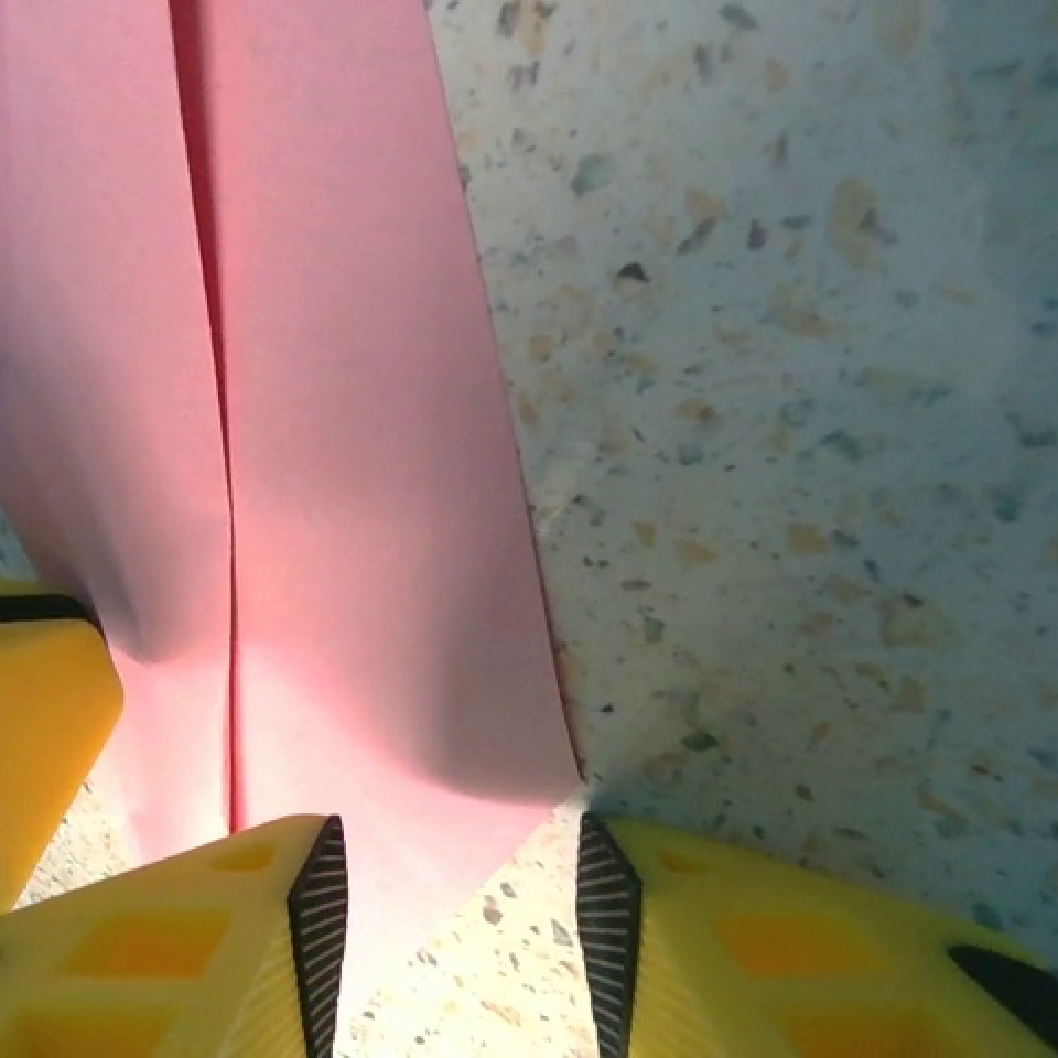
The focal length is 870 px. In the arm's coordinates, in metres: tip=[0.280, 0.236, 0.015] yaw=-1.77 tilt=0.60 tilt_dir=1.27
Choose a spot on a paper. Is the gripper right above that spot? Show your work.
Paper: pixel (338, 441)
Going straight down, the gripper lands at: (504, 814)
Error right in the image ≈ -0.021 m
Error up in the image ≈ 0.042 m
Image right, in the arm's axes = (cos(yaw), sin(yaw)) = (cos(-1.77), sin(-1.77)) = (-0.198, -0.980)
Image up, in the arm's axes = (-sin(yaw), cos(yaw)) = (0.980, -0.198)
Move = error right × image right + error up × image up = -0.021 × (-0.198, -0.980) + 0.042 × (0.980, -0.198) = (0.045, 0.012) m
New position = tip + move = (0.280, 0.236) + (0.045, 0.012) = (0.325, 0.248) m
Length of the move = √(0.045² + 0.012²) = 0.047 m
Lined up (within 0.02 m)? 0.047 ≥ 0.02, so no
